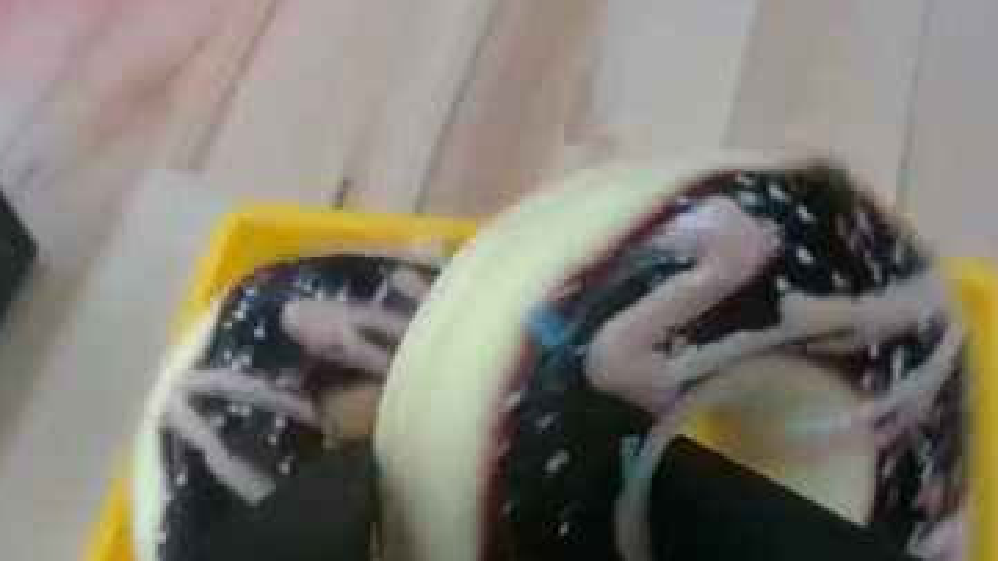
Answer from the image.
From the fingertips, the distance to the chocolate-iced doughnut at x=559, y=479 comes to 2.1 centimeters.
